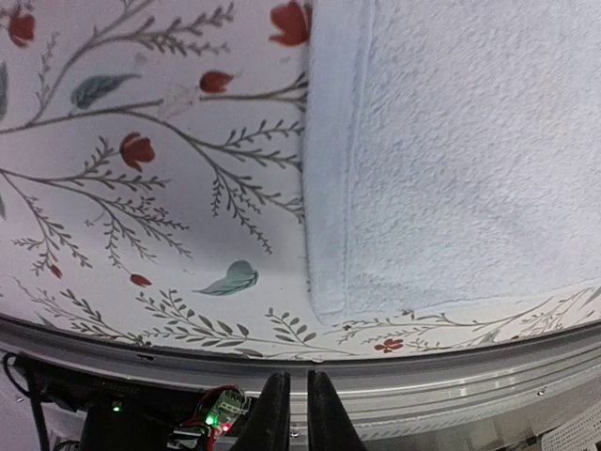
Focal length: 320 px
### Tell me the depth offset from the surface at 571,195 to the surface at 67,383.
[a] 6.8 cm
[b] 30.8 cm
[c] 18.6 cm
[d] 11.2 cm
[a]

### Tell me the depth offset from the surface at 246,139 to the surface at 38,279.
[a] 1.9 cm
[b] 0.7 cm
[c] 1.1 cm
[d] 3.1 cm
[d]

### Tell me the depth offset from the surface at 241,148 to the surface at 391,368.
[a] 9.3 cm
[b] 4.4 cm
[a]

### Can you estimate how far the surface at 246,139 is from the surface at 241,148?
0.3 cm

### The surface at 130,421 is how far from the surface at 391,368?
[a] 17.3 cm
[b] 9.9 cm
[a]

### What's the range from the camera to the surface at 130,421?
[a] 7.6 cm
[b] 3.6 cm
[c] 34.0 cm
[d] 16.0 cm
[d]

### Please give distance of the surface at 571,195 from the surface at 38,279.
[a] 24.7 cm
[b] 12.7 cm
[a]

